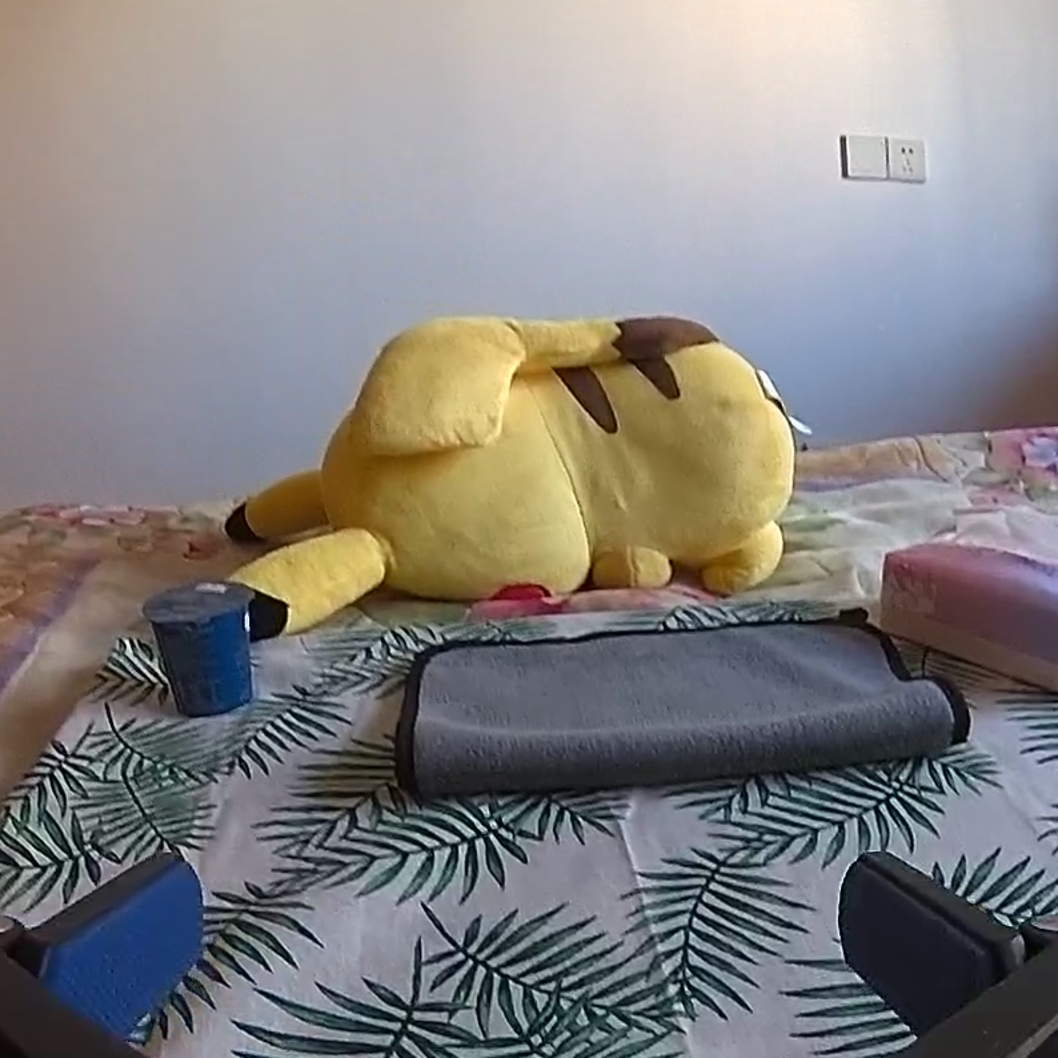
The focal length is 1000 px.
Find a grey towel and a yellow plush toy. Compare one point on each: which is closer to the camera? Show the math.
Grey towel: at (673, 710), depth ≈ 53.3 cm
Yellow plush toy: at (573, 484), depth ≈ 77.5 cm
Comparison: 53.3 < 77.5
Closer to the camera: grey towel
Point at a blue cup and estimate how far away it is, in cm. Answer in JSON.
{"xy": [203, 650], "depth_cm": 55.8}
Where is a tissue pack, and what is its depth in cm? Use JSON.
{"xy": [1006, 617], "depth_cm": 56.2}
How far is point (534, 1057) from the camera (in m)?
0.32
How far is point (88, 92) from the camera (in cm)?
150.5
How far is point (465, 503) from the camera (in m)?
0.74
